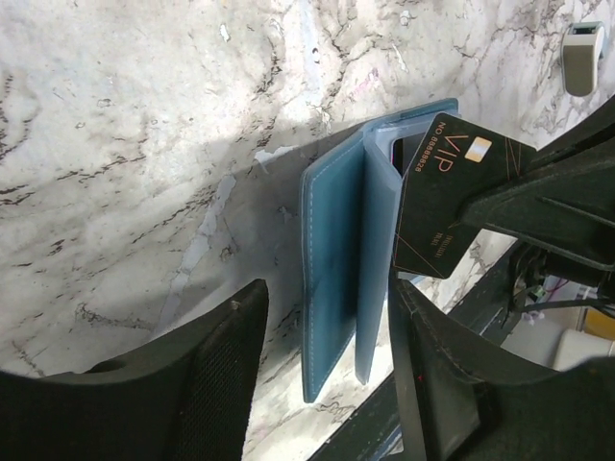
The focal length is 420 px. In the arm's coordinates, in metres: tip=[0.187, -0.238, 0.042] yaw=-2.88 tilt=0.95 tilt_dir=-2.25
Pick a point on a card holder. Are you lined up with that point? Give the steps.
Card holder: at (351, 180)
Going straight down, the gripper lands at: (307, 278)
Error right in the image ≈ 0.031 m
Error up in the image ≈ 0.031 m
Image right, in the arm's axes = (cos(yaw), sin(yaw)) = (cos(-2.88), sin(-2.88)) = (-0.966, -0.259)
Image up, in the arm's axes = (-sin(yaw), cos(yaw)) = (0.259, -0.966)
Move = error right × image right + error up × image up = 0.031 × (-0.966, -0.259) + 0.031 × (0.259, -0.966) = (-0.022, -0.038) m
Target = tip + move = (0.187, -0.238) + (-0.022, -0.038) = (0.165, -0.276) m
Distance to move = √((-0.022)² + (-0.038)²) = 0.044 m
Lined up (within 0.02 m)? 0.044 ≥ 0.02, so no
